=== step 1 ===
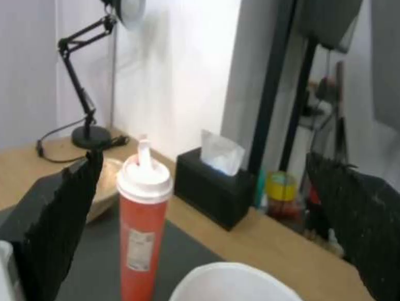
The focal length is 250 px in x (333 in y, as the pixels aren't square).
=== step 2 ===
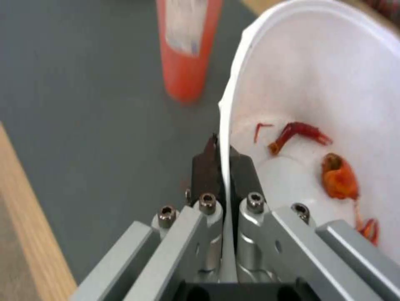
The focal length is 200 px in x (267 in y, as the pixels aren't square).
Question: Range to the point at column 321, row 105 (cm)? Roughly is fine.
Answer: 22

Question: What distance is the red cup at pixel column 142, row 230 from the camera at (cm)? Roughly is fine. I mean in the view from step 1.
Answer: 38

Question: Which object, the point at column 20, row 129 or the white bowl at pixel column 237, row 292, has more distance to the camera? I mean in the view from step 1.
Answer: point at column 20, row 129

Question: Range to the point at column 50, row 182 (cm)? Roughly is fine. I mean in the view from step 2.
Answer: 22

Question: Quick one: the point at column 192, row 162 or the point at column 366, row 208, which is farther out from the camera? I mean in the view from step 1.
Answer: point at column 192, row 162

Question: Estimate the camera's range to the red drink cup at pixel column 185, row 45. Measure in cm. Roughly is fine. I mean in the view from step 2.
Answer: 21

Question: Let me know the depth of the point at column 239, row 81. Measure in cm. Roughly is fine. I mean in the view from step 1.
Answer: 85

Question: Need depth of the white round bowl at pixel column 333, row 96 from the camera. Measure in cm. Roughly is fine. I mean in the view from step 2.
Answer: 21

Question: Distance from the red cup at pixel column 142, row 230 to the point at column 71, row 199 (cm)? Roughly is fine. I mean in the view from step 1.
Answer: 30

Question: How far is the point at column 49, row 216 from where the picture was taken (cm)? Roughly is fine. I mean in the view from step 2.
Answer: 20

